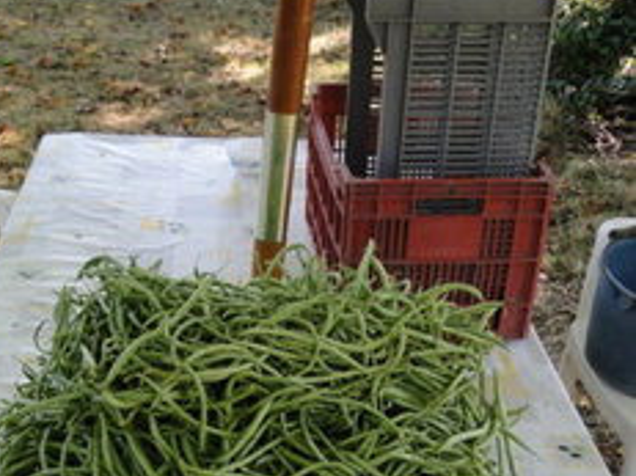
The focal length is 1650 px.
> Is the red plastic crate located at 428,221 less than 16 feet out from the lens? True or false?
true
> What is the depth value of the spot at 631,262?
Roughly 8.5 feet.
> Using depth, how far is the spot at 351,334 from the red plastic crate located at 428,221?
Estimated: 1.3 feet.
> How far does the camera sit from the spot at 351,334?
Approximately 7.0 feet.
> What's the camera depth reading for the spot at 441,383?
About 6.9 feet from the camera.
> what is distance of the spot at 216,188 to the camera
9.9 feet from the camera.
> Give the 3D distance separating the spot at 441,383 and the spot at 631,262.
Around 2.0 feet.
